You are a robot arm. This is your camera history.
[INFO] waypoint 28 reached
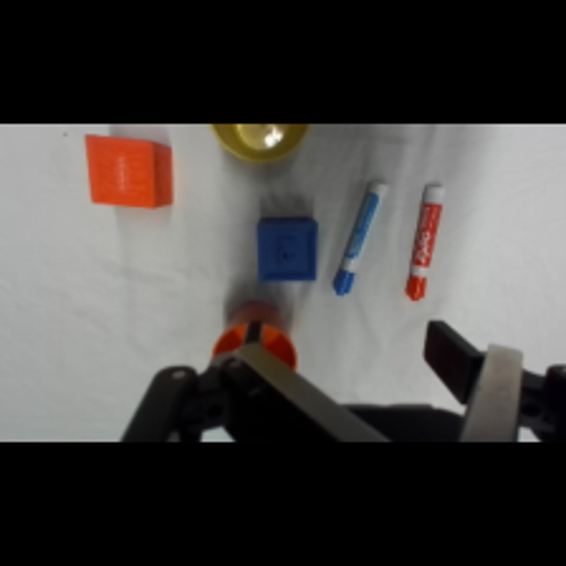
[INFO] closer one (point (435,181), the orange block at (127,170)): the orange block at (127,170)
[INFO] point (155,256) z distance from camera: 34.1 centimetres
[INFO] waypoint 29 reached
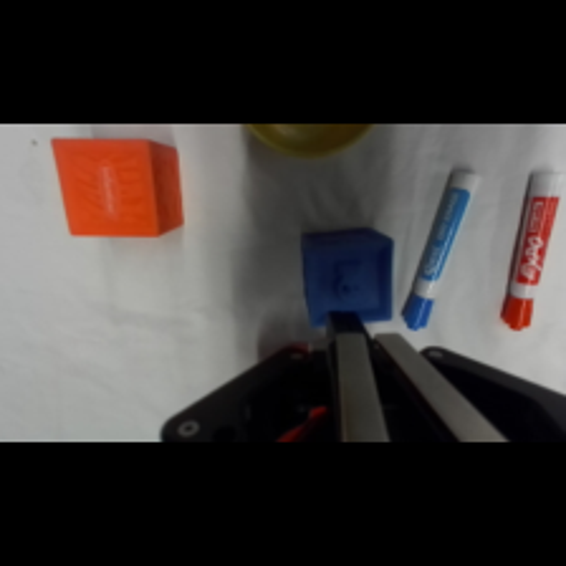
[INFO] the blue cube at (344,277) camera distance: 20.6 centimetres
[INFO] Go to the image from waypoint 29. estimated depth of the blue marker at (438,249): 23.9 centimetres
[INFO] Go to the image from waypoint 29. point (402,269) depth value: 25.6 centimetres
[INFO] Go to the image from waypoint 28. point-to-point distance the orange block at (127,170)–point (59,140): 10.3 centimetres
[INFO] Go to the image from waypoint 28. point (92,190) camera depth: 27.0 centimetres
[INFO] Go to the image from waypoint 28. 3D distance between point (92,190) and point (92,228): 7.4 centimetres
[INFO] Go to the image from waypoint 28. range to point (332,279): 35.8 centimetres
